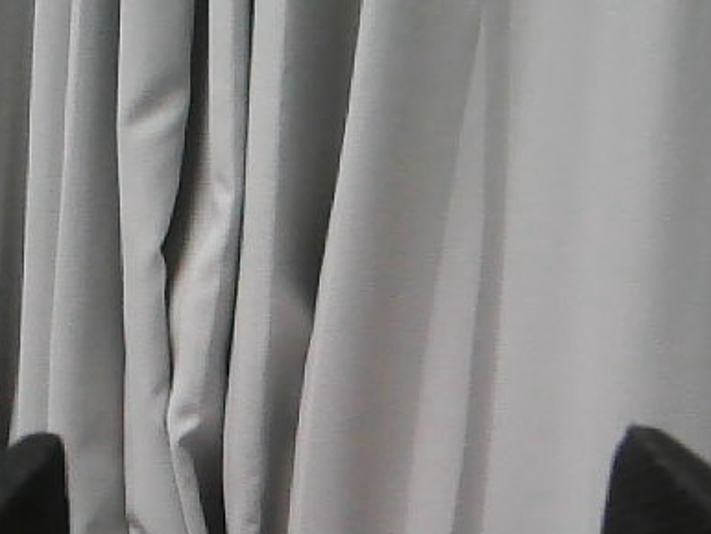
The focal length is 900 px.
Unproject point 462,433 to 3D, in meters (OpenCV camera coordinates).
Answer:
(0.074, 0.114, 0.624)

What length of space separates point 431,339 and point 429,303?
2.5 cm

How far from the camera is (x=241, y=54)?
0.599 metres

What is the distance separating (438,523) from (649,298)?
0.212m

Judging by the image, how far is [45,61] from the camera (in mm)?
630

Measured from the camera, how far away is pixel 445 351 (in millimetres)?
623

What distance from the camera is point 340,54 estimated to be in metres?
0.610

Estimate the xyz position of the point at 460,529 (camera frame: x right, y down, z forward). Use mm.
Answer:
(73, 181, 630)

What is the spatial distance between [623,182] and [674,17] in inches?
3.93

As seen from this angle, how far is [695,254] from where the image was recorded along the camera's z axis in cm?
54.6

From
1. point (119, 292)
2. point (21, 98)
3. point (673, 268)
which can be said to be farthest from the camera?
point (21, 98)

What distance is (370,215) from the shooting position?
0.590m

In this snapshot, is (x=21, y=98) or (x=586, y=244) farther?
(x=21, y=98)

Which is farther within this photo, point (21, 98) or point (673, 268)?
point (21, 98)

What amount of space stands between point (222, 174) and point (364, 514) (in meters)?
0.252

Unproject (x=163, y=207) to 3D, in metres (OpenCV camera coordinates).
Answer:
(-0.131, -0.040, 0.614)

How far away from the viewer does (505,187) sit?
0.618 meters

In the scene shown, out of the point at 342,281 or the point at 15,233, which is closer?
the point at 342,281

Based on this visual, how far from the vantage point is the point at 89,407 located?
0.653 meters

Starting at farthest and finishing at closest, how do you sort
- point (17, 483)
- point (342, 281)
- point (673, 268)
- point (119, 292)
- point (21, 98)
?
1. point (21, 98)
2. point (119, 292)
3. point (342, 281)
4. point (673, 268)
5. point (17, 483)

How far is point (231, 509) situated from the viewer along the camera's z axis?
2.050ft

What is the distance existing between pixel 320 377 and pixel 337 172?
139 millimetres

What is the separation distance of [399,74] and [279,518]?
0.314 meters
